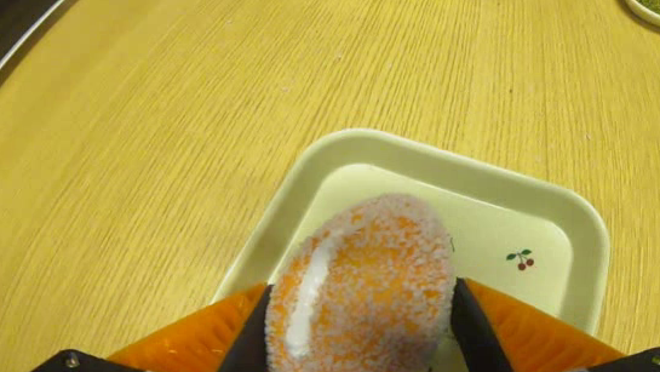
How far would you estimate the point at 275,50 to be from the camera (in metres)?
0.23

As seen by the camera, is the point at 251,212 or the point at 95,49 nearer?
the point at 251,212

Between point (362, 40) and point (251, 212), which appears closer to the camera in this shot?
point (251, 212)

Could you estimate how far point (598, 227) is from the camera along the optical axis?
146mm

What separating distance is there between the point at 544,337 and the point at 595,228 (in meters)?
0.08

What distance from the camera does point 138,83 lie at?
0.754ft

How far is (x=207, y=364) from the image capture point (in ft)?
0.31

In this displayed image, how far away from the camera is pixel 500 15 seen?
0.24m

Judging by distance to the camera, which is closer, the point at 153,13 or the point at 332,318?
the point at 332,318

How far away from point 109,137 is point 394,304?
0.638 ft

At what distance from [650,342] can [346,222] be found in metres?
0.17

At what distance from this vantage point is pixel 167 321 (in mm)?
157

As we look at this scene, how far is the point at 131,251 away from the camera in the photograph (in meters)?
0.17

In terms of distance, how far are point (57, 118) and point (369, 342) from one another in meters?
0.26

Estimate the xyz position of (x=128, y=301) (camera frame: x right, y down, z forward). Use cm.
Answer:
(-9.7, 6.6, 16.3)

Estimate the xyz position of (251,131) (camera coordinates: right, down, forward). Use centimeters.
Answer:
(-4.3, -3.2, 20.5)

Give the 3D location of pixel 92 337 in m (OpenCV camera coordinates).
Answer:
(-0.118, 0.090, 0.154)

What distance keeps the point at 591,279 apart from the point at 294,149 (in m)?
0.16

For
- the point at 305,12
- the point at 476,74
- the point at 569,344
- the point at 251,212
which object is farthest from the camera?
the point at 305,12

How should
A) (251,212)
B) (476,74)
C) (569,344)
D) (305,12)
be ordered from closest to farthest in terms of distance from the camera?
1. (569,344)
2. (251,212)
3. (476,74)
4. (305,12)

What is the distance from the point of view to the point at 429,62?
0.22 m

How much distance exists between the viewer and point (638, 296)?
13.9 centimetres

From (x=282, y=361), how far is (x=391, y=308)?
0.04m
